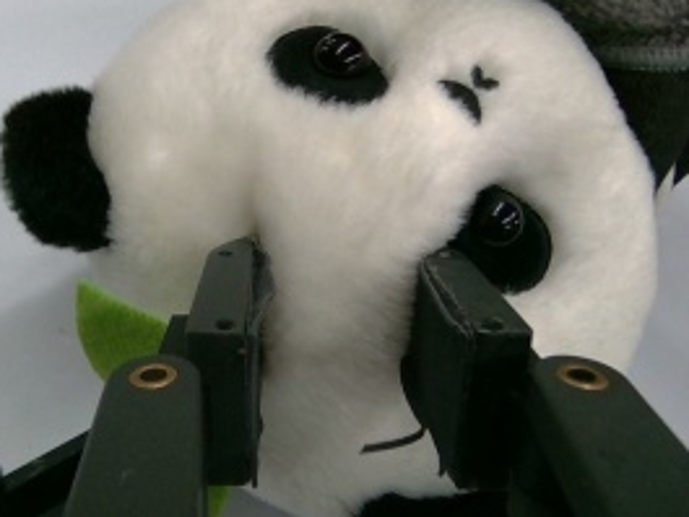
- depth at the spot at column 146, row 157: 0.094 meters
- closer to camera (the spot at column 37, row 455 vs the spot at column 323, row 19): the spot at column 323, row 19
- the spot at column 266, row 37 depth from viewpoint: 0.096 meters
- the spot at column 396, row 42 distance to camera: 0.108 meters
